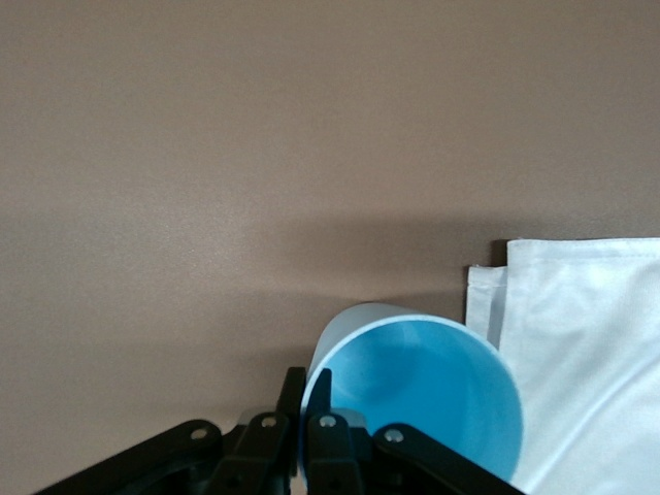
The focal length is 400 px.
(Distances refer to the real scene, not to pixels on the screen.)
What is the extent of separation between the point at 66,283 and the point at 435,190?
0.659ft

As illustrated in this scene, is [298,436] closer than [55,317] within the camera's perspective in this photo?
Yes

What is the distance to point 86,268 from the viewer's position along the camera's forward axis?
0.210 metres

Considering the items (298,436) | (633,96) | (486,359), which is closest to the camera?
(298,436)

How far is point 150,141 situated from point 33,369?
0.445 ft

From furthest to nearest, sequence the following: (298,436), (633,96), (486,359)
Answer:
1. (633,96)
2. (486,359)
3. (298,436)

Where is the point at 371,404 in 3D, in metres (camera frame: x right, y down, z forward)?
(0.020, 0.079, 0.205)

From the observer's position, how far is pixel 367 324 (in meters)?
0.140

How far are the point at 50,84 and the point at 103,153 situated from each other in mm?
46

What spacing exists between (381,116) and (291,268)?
3.65 inches

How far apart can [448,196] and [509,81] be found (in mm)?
69

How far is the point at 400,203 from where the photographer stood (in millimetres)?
209

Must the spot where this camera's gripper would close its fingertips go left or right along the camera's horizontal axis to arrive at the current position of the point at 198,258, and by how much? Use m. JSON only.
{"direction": "left", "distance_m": 0.060}

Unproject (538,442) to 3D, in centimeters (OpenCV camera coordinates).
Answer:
(10.8, 10.1, 20.8)

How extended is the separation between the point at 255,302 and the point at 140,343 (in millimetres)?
65

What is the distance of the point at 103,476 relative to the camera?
92 millimetres

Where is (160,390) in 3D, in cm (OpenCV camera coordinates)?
(-9.2, 7.3, 21.0)

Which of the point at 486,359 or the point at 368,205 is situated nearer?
the point at 486,359

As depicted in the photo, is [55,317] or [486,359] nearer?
[486,359]

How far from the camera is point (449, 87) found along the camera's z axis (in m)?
0.209

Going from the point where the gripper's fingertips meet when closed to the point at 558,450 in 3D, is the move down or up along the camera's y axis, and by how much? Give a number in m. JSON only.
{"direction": "down", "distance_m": 0.042}

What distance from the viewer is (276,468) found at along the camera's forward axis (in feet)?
0.331

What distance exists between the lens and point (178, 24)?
0.208 meters

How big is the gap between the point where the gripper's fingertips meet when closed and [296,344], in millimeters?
49

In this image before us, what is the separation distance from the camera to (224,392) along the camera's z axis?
0.691 feet

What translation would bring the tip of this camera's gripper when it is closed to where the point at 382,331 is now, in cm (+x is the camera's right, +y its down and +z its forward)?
(3.6, -2.1, 4.4)

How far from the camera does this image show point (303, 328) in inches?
8.28
